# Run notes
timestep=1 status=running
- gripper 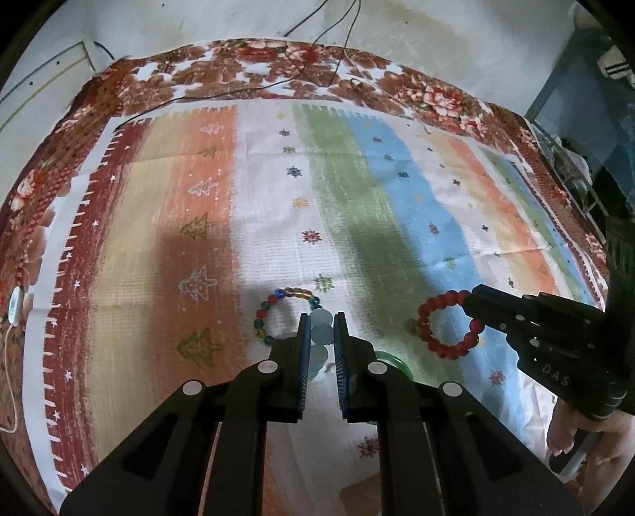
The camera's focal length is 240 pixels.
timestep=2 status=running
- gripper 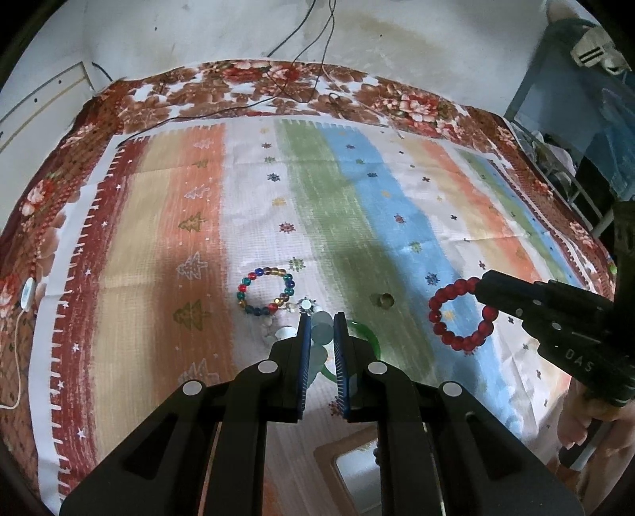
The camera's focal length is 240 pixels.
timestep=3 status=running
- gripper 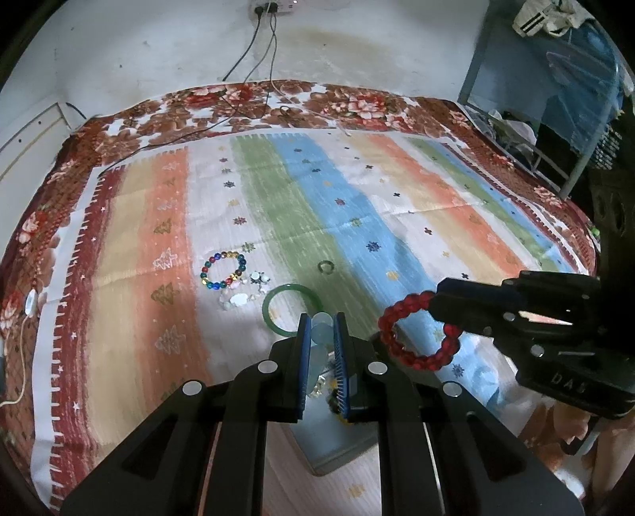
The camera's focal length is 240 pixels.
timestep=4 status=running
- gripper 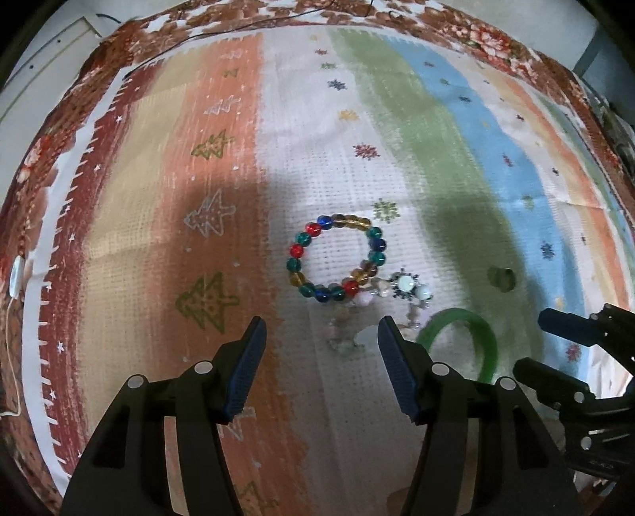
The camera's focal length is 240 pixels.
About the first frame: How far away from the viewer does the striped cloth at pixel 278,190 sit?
0.310m.

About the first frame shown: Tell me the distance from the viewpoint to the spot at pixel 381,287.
0.272m.

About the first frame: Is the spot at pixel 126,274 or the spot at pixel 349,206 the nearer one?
The spot at pixel 126,274.

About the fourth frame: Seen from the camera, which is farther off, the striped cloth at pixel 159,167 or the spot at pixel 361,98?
The spot at pixel 361,98.

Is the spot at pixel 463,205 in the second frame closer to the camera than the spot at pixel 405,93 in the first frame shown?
Yes.

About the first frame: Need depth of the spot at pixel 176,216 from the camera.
0.255m.

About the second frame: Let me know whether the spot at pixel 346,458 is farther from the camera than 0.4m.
No.

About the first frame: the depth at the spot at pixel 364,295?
0.262m.

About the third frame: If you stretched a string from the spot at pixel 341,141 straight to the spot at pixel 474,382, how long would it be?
0.680m.

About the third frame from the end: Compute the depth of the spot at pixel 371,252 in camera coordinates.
0.341m.

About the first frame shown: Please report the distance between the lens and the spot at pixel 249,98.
0.431m.

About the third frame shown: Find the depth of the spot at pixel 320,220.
0.417m.

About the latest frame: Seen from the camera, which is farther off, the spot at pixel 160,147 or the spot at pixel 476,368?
The spot at pixel 160,147.

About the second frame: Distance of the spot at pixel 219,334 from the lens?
0.230m.

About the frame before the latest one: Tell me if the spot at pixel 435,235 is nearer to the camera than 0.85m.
Yes.

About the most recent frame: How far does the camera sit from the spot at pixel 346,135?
0.199m.

